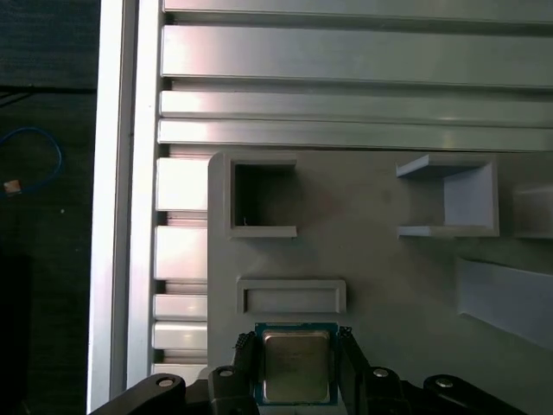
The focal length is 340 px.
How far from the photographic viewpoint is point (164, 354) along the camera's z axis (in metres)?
0.200

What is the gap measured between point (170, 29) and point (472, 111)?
0.188 meters

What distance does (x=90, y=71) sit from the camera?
1.076 meters

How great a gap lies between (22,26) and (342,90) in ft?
4.363

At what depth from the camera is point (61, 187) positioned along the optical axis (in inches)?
41.78

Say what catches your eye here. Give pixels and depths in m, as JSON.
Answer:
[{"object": "cpu", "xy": [298, 371], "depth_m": 0.144}]

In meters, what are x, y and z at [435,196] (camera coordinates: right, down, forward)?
(0.091, -0.009, 0.195)

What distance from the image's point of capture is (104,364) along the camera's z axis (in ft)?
0.644

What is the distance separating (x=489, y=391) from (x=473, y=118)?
15.9cm

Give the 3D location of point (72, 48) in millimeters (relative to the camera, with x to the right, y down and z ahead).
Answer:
(-654, -521, 1079)

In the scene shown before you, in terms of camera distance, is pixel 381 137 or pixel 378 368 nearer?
pixel 378 368

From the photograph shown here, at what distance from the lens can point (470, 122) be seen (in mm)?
205

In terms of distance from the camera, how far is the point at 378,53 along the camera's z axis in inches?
8.04

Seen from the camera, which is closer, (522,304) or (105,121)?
(522,304)

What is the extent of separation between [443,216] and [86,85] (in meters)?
1.195

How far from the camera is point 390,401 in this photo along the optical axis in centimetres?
9.5

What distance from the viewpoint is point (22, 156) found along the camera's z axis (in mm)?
1066

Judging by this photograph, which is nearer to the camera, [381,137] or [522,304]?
[522,304]
